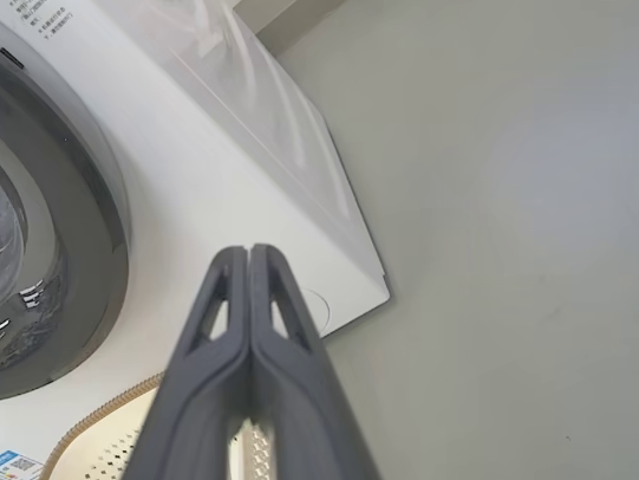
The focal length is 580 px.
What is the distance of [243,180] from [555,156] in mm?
337

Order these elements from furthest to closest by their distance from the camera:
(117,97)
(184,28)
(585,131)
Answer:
(585,131) → (184,28) → (117,97)

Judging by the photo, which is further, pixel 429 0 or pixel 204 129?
pixel 429 0

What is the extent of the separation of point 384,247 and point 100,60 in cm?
40.7

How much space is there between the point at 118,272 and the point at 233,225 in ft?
0.351

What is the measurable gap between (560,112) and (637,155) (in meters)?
0.104

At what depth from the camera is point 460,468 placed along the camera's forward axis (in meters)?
0.517

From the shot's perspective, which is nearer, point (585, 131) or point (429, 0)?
point (585, 131)

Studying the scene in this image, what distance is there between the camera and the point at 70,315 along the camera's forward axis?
1.625 feet

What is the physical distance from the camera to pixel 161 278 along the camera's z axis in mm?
540

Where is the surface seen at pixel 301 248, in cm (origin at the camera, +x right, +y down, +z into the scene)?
(-1.9, 0.7, 54.5)

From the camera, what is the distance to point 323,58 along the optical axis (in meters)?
1.038

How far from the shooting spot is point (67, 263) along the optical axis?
458 millimetres

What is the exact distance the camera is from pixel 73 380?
62.1 cm

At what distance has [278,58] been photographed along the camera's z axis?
3.719 feet

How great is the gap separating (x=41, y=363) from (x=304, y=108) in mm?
452

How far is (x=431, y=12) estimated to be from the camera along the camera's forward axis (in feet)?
2.999

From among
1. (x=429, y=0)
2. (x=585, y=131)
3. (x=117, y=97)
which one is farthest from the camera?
(x=429, y=0)

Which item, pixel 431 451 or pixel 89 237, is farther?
pixel 431 451

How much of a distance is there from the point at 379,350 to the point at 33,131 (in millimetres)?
404

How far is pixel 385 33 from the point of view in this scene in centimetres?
95.9

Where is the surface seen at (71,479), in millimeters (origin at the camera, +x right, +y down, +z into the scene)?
(-272, 262, 633)

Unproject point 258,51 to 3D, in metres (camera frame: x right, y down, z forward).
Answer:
(-0.080, -0.245, 0.731)
